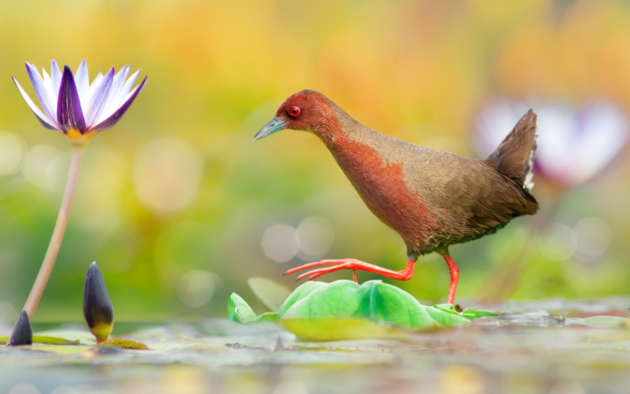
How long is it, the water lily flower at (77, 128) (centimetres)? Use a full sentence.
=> In real life, the water lily flower at (77, 128) is about 16.2 cm long.
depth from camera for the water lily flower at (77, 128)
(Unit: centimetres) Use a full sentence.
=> Looking through the camera, the water lily flower at (77, 128) is about 58.0 cm away.
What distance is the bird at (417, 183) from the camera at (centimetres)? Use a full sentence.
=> Measured from the camera, the bird at (417, 183) is 69.6 cm away.
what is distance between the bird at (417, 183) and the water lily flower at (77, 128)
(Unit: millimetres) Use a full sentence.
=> distance from the bird at (417, 183) to the water lily flower at (77, 128) is roughly 253 mm
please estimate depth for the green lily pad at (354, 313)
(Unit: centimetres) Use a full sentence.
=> The range from the camera to the green lily pad at (354, 313) is 58.8 cm.
